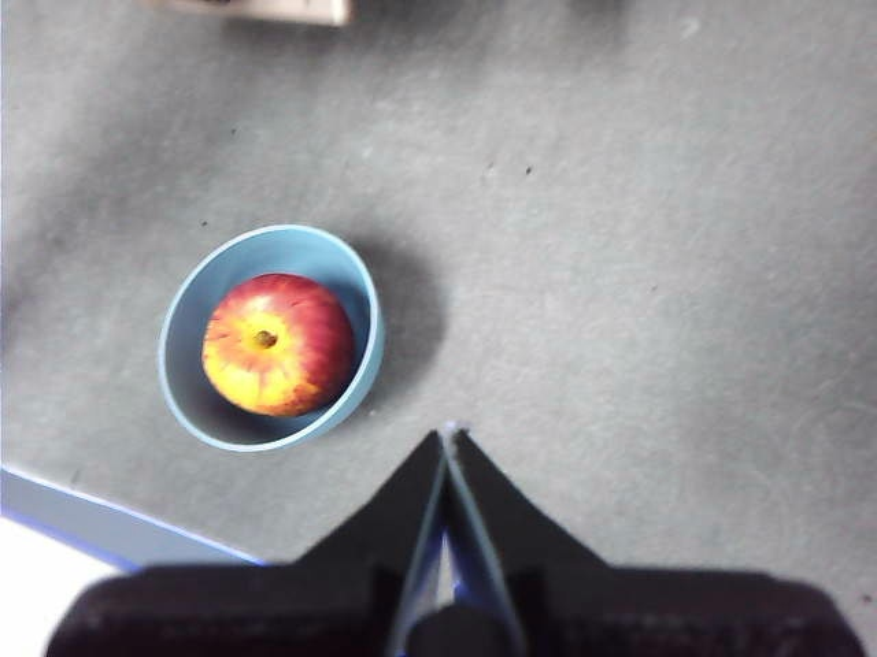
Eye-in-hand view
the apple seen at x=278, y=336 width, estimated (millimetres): 75
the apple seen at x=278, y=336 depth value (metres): 0.31
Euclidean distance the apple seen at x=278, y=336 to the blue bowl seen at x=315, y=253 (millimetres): 60
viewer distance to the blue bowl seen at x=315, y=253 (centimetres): 35
